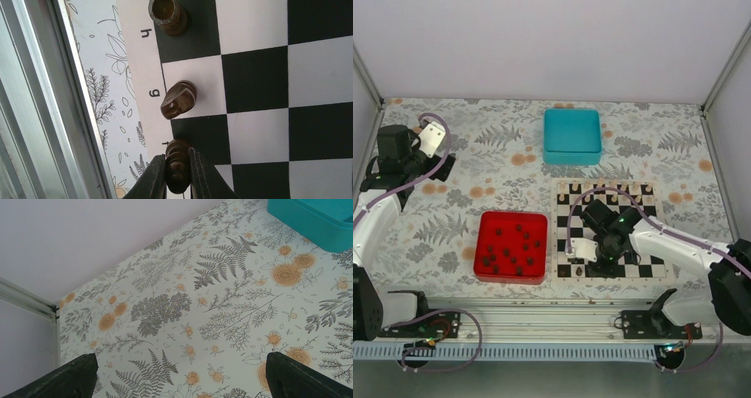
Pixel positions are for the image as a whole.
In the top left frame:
Of point (264, 77) and point (103, 169), the more distant from the viewpoint is point (103, 169).
Of the board at (258, 79) and point (132, 126), the one with the larger depth is point (132, 126).
A string stretched from the board at (258, 79) to point (103, 169) would measure 5.4 inches.
As the crow flies, point (264, 77) to point (0, 123) is 7.7 inches.
Along the camera's viewing axis, point (284, 48) is 4.0 inches out.
The distance from the camera to point (0, 123) comes out to 5.4 inches.
The actual distance between point (132, 126) and point (3, 110) is close to 4.0 inches.
As far as I can tell, point (3, 110) is 5.3 inches from the camera.
